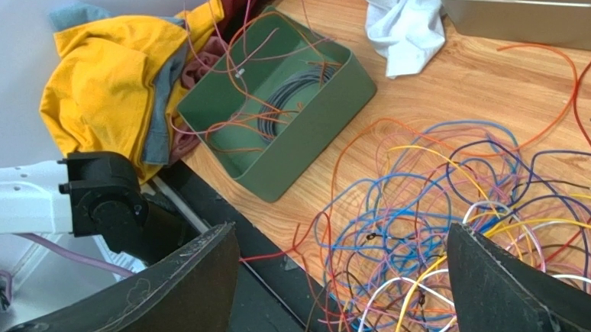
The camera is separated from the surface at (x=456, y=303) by 13.1 centimetres.
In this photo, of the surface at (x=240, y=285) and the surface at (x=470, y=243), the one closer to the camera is the surface at (x=470, y=243).
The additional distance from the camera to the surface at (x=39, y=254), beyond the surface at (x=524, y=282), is 71.6 centimetres.
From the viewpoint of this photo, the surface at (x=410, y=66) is 51.7 centimetres away.
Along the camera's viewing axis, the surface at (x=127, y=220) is 51.4 centimetres out.
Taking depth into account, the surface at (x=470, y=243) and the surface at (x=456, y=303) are 2.3 centimetres apart.
